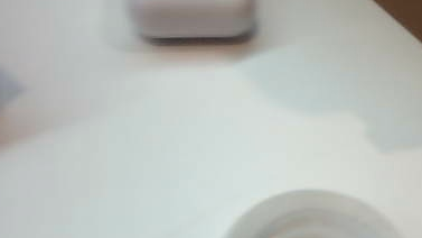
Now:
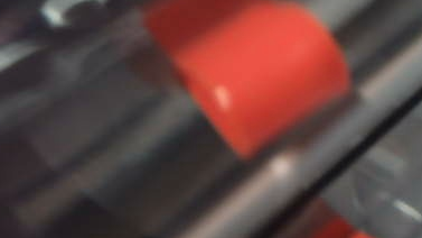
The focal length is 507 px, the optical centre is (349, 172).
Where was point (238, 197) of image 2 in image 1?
out of view
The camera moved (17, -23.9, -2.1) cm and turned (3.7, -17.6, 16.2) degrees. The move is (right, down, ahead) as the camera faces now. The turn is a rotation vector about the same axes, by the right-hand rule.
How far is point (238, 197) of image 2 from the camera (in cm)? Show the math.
In image 1: out of view, so can't triangulate
Estimated depth ≈ 8.4 cm
